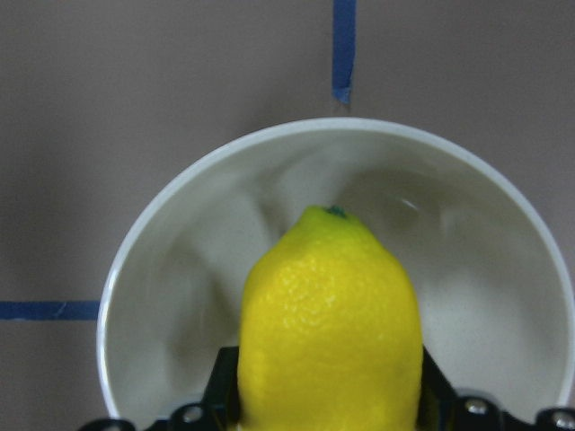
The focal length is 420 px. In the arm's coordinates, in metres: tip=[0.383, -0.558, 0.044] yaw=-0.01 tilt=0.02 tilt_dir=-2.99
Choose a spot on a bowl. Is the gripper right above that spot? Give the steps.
Bowl: at (482, 259)
Where the gripper would land: (320, 365)
Gap right in the picture ≈ 0.062 m
Gap up in the picture ≈ 0.039 m
Picture right, in the arm's axes = (cos(yaw), sin(yaw)) = (cos(-0.01), sin(-0.01)) = (1.000, -0.010)
Picture up, in the arm's axes = (-sin(yaw), cos(yaw)) = (0.010, 1.000)
Move = gap right × picture right + gap up × picture up = 0.062 × (1.000, -0.010) + 0.039 × (0.010, 1.000) = (0.062, 0.038) m
Goal = tip + move = (0.383, -0.558) + (0.062, 0.038) = (0.445, -0.520) m
Distance to move = √(0.062² + 0.038²) = 0.073 m
Lined up (within 0.02 m)? 0.073 ≥ 0.02, so no
